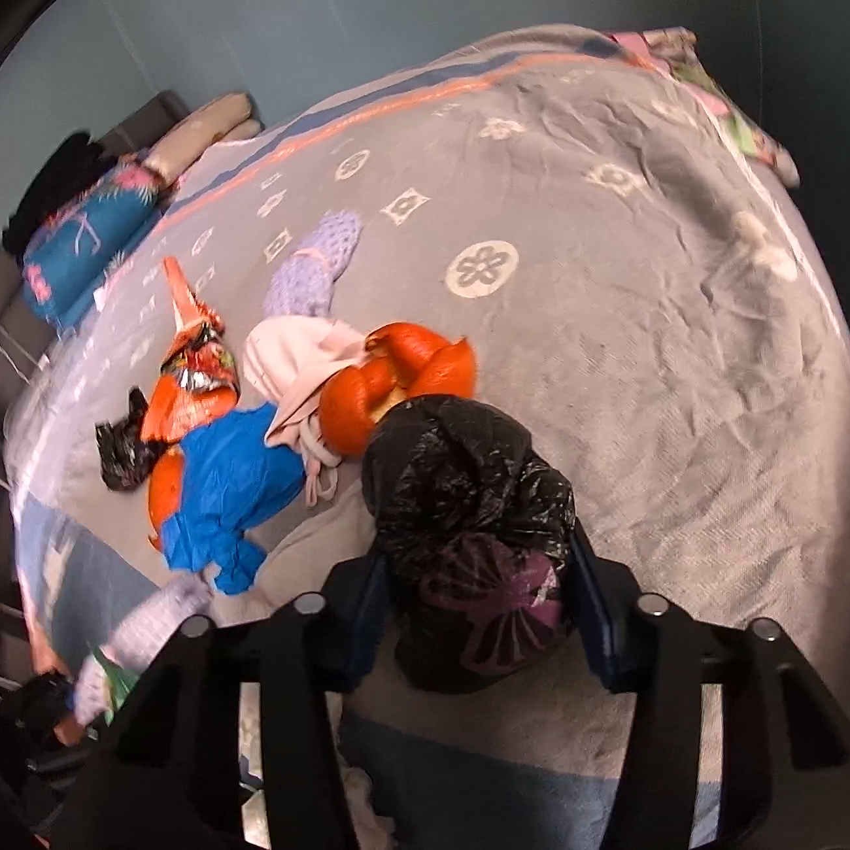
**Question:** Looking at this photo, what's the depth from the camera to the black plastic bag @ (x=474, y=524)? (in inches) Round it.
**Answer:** about 4 in

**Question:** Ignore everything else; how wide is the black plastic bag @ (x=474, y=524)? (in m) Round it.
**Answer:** about 0.05 m

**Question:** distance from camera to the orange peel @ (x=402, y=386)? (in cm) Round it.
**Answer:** about 15 cm

